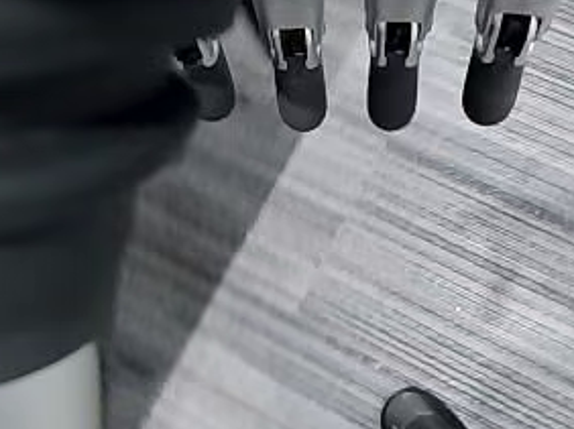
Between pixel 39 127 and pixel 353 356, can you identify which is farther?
pixel 353 356

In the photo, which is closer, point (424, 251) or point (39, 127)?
point (39, 127)

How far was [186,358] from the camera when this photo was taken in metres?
0.646

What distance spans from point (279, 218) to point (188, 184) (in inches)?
4.31

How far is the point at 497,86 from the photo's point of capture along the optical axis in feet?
0.556

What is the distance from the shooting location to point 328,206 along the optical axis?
656 mm

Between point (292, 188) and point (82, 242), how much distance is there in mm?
608

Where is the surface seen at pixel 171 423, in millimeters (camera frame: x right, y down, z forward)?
(-113, 206, 632)

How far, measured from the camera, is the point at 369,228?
640mm

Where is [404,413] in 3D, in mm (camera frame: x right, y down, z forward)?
(106, 182, 569)

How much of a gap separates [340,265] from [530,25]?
0.500 meters

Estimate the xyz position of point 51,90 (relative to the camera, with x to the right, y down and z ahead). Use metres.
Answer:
(-0.018, -0.010, 0.053)

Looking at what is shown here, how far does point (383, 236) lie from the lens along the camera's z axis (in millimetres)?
635

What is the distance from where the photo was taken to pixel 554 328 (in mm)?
574

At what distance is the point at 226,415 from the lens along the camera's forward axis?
622mm

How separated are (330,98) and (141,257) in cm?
26.1

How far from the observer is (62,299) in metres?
0.066

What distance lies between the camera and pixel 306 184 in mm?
669

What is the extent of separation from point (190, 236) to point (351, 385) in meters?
0.228

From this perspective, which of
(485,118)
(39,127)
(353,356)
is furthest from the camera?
(353,356)

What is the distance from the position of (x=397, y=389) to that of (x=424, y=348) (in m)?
0.046

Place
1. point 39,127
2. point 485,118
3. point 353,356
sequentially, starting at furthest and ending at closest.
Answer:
point 353,356, point 485,118, point 39,127

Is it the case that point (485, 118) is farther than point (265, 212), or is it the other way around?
point (265, 212)
